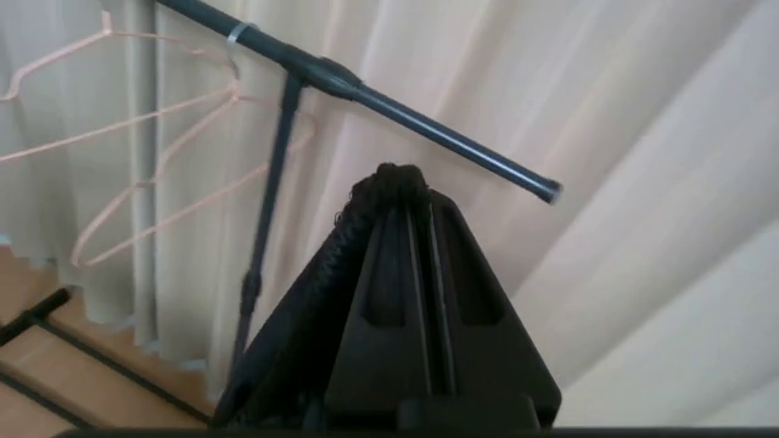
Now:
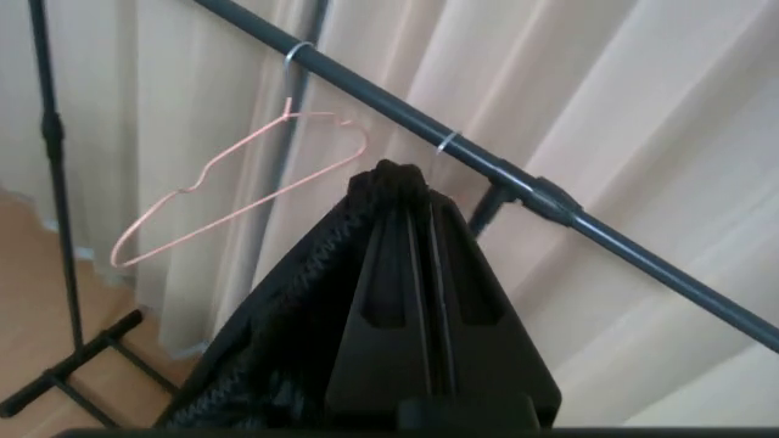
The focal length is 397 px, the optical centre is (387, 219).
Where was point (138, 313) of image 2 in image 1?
[63, 292]
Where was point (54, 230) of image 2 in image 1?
out of view
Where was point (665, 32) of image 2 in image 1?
out of view
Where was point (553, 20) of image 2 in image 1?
out of view
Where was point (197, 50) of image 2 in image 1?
out of view
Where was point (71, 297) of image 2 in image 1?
out of view
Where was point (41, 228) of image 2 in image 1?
out of view
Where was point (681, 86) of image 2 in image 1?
out of view
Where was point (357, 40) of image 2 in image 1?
out of view
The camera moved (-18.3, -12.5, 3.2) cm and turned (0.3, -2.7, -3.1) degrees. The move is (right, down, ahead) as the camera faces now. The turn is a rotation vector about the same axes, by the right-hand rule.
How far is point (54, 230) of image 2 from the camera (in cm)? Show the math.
Match in image 1: out of view, so can't triangulate
Estimated depth ≈ 147.0 cm
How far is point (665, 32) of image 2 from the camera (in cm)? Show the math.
Match in image 1: out of view, so can't triangulate
Estimated depth ≈ 42.7 cm
